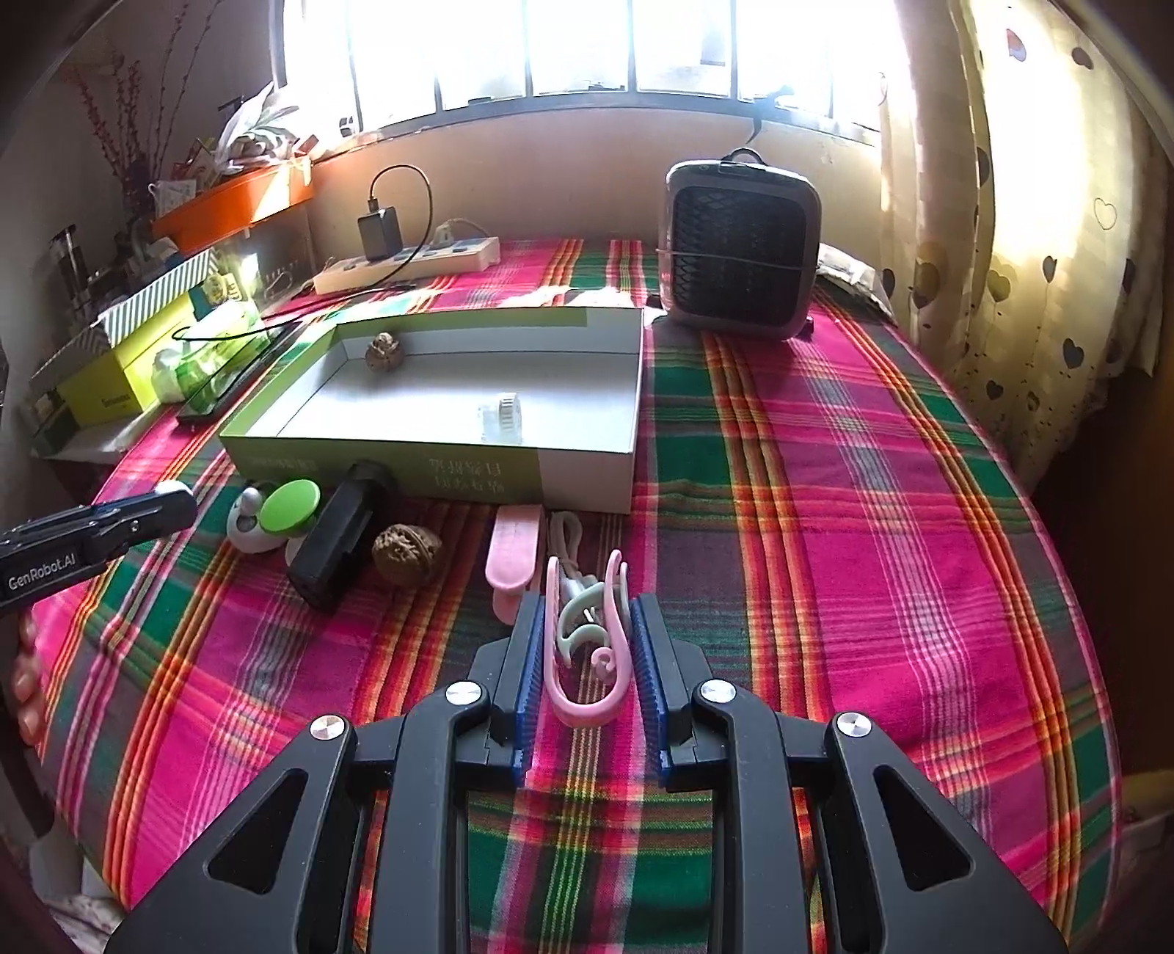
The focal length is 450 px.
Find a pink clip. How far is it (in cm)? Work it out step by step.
Position in the image: (515, 544)
Edge pixels: (506, 623), (521, 506)
Span in the image = sqrt((521 - 506)**2 + (623 - 506)**2) = 118 px
Physical span ~ 4.6 cm
Distance = focal length * physical span / span in the image = 450 * 4.6 / 118 = 17.5 cm
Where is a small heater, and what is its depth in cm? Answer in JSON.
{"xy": [739, 227], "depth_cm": 25.5}
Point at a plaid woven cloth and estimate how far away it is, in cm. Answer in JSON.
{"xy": [825, 525], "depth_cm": 18.8}
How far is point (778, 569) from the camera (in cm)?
17.4
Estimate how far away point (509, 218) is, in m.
0.559
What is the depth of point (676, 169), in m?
0.255
